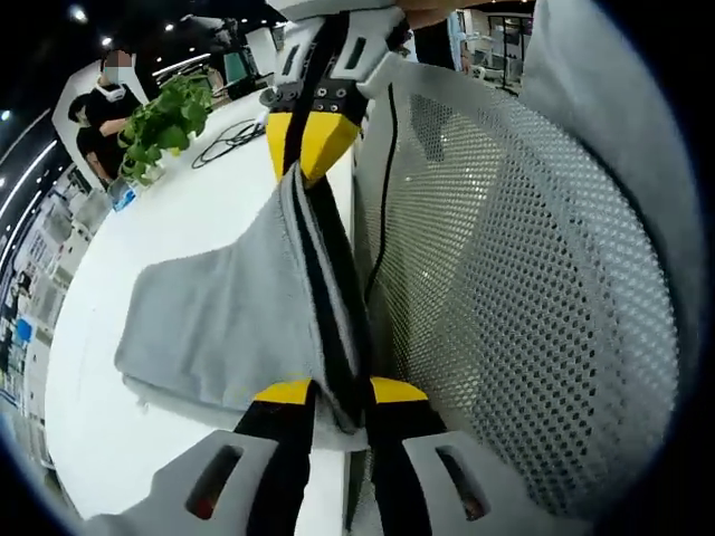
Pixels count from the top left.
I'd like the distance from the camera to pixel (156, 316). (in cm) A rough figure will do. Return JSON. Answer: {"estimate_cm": 22}
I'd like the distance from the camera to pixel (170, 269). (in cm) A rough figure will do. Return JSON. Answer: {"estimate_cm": 26}
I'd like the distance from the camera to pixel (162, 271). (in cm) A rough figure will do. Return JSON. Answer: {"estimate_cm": 26}
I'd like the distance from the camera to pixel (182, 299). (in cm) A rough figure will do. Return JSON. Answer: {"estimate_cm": 23}
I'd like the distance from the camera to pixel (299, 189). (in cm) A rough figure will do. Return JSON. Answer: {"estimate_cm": 12}
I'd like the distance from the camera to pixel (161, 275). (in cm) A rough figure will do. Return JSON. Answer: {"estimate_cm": 25}
